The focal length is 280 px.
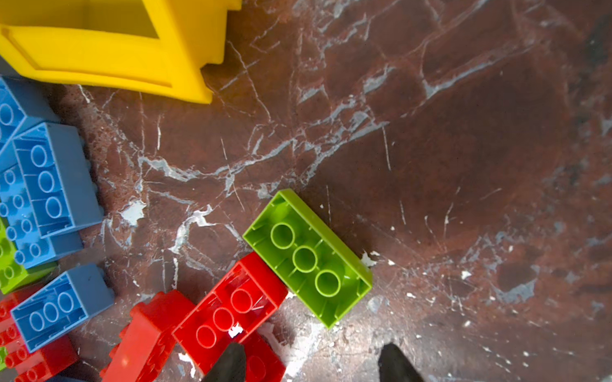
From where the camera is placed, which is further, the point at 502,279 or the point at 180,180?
the point at 180,180

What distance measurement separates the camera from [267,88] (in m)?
0.16

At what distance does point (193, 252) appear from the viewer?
184mm

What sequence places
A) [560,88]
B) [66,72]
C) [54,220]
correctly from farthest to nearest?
[54,220], [66,72], [560,88]

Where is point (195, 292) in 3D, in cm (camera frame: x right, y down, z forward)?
(-7.4, 6.4, 18.6)

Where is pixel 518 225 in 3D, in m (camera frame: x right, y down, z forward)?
(0.106, 0.016, 0.136)

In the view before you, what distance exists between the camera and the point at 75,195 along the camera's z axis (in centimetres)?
18.1

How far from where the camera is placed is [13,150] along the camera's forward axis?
19.0 cm

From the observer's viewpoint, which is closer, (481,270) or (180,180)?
(481,270)

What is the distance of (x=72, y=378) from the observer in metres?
0.22

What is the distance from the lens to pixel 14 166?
194 mm

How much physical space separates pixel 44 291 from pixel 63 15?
168 millimetres

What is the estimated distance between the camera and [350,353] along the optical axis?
6.41 inches

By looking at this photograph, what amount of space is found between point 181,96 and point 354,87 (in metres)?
0.09

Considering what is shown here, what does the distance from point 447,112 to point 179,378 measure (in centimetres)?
23.4

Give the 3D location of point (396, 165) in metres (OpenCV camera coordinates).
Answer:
(0.048, -0.013, 0.149)

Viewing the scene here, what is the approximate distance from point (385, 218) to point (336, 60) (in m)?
0.08

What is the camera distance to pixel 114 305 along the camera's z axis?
205 millimetres

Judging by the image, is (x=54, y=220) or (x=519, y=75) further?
(x=54, y=220)

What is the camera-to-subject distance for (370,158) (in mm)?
152

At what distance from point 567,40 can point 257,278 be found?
0.18 meters

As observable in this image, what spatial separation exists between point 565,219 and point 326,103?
12.9 centimetres

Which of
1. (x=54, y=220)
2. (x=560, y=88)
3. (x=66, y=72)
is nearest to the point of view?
(x=560, y=88)
